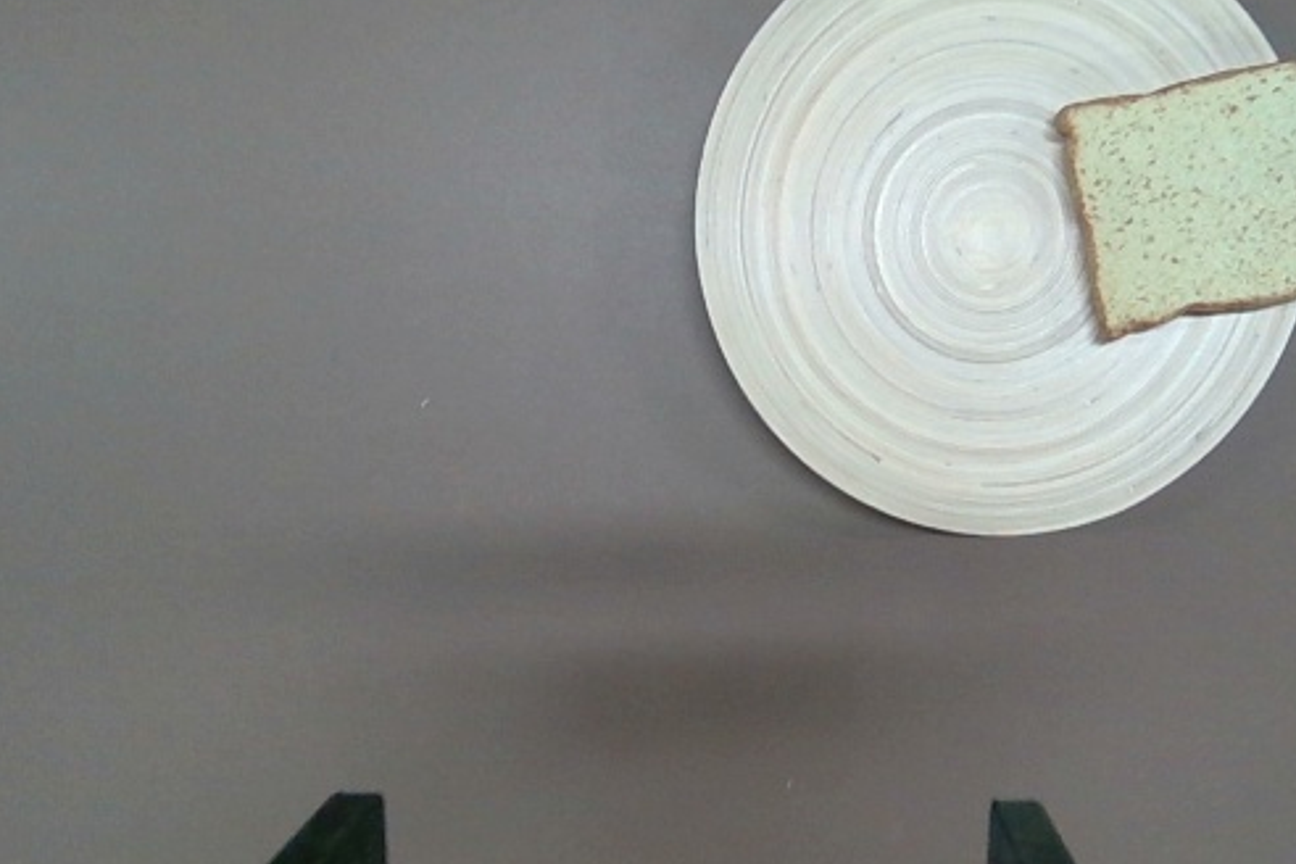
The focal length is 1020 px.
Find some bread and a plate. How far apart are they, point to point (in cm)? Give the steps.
Bread: pixel (1231, 190), depth ≈ 47.6 cm
Plate: pixel (886, 222), depth ≈ 51.4 cm
Difference across the image ≈ 15.8 cm
Depth difference = 51.4 − 47.6 = 3.8 cm
Straight-line distance = √(difference across the image² + depth difference²) = √(15.8² + 3.8²) = 16.3 cm
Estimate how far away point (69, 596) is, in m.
0.53
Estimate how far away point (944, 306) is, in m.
0.52
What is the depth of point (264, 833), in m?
0.55
